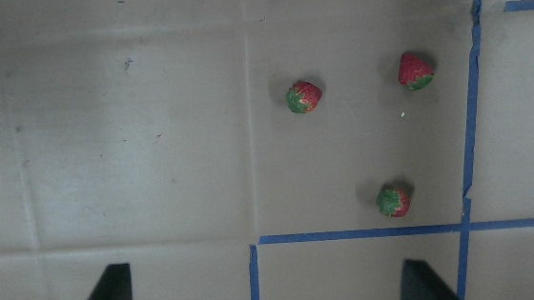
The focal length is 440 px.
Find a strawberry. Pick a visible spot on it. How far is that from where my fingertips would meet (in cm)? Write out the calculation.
Where the fingertips would meet: pixel (263, 273), depth ≈ 16.0 cm
Strawberry: pixel (416, 72), depth ≈ 42.5 cm
Ahead = object depth - fingertip depth = 42.5 - 16.0 = 26.5 cm
Right of the fingertips ≈ 16.7 cm
Down from the fingertips ≈ -9.8 cm
Distance = √(ahead² + right² + down²) = √(26.5² + 16.7² + (-9.8)²) = 32.8 cm
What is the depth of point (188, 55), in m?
0.452
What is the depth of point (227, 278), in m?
0.509
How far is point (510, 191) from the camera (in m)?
0.484
